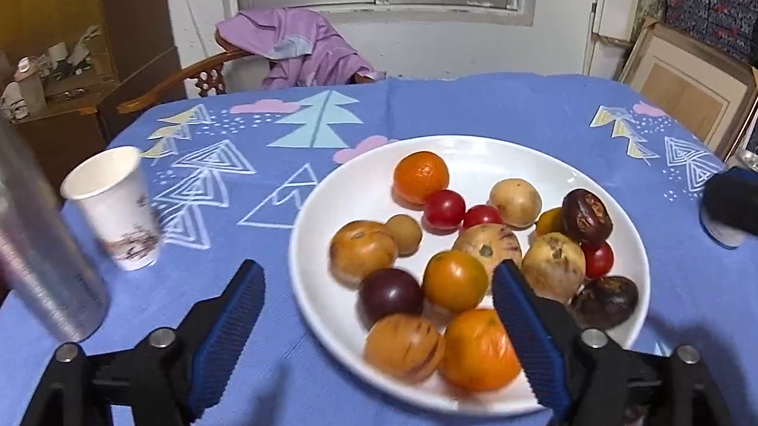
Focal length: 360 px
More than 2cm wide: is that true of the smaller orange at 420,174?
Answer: Yes
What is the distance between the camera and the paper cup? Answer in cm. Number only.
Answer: 21.4
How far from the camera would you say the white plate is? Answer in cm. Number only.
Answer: 29.7
